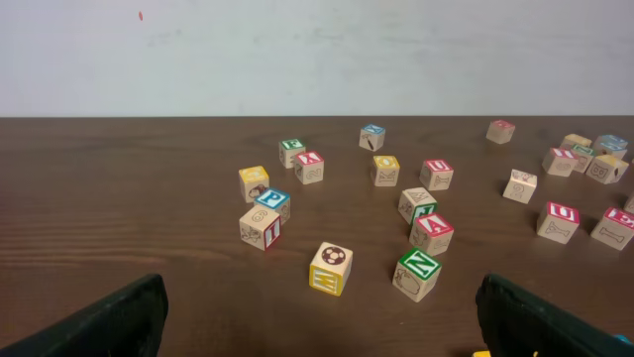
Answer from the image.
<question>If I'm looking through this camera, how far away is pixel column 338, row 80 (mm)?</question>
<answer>approx. 589 mm</answer>
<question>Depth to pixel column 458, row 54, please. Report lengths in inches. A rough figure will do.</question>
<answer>approx. 23 in</answer>
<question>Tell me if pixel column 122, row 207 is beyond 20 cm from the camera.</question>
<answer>yes</answer>
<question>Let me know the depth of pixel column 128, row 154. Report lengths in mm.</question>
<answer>approx. 470 mm</answer>
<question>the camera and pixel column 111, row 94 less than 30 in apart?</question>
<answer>yes</answer>
